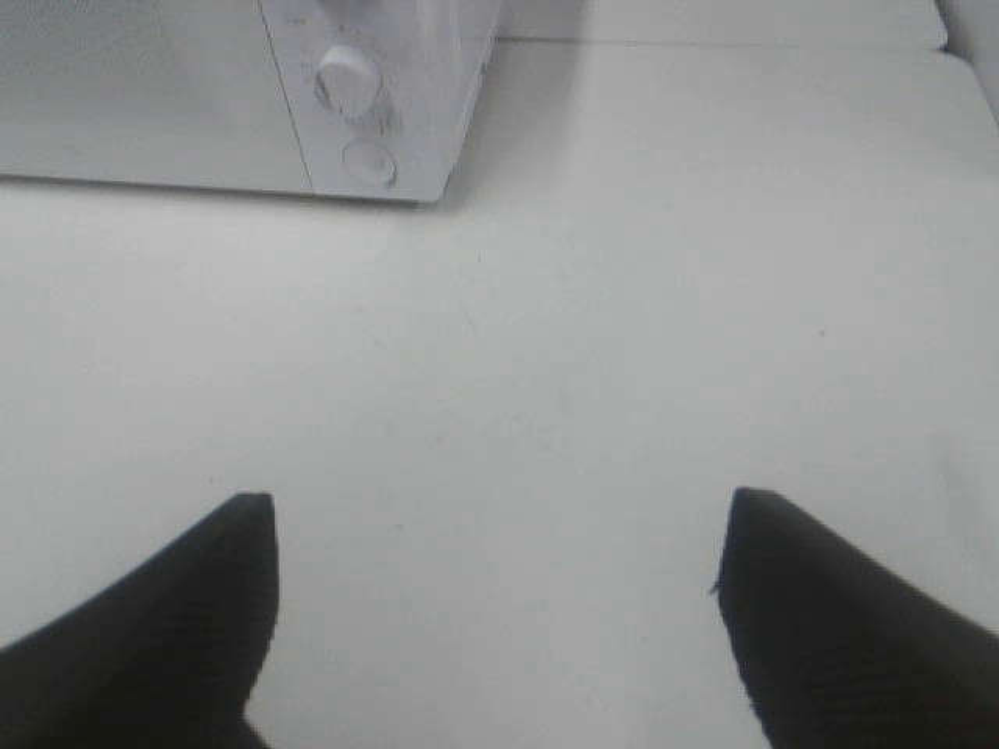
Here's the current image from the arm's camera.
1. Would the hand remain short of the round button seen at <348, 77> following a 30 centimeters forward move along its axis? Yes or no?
yes
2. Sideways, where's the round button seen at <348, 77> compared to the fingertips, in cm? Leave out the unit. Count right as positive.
-7.9
